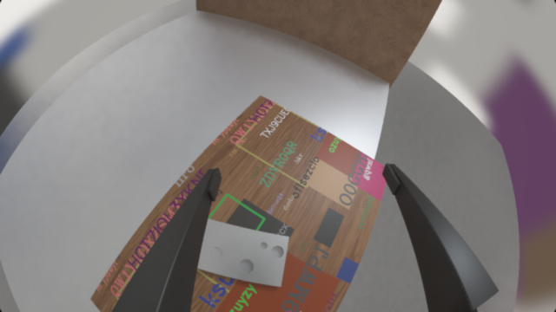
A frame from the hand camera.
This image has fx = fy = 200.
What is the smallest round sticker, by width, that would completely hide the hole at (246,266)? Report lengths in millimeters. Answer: about 23 mm
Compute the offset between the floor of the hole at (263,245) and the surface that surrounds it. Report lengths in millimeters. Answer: about 6 mm
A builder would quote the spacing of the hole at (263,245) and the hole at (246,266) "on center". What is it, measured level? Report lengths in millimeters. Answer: about 45 mm
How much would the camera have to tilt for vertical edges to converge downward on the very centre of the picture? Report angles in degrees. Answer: about 32 deg
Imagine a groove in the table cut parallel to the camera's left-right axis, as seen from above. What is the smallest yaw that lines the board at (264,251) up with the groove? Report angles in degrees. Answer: about 9 deg
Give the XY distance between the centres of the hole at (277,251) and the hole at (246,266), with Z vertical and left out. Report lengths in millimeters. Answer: about 55 mm
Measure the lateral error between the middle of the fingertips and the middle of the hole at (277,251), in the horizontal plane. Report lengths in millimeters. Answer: about 34 mm
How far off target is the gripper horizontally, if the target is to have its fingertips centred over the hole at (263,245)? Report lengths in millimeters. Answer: about 15 mm
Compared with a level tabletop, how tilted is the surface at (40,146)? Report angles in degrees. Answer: about 0 deg
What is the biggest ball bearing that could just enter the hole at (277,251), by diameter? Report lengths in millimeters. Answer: about 21 mm
